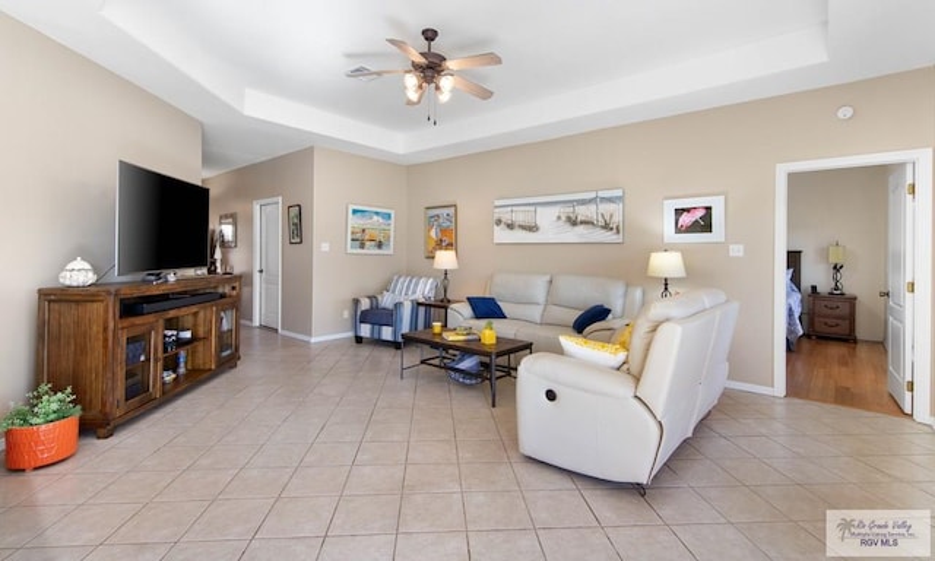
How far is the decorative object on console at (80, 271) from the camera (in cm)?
269.9
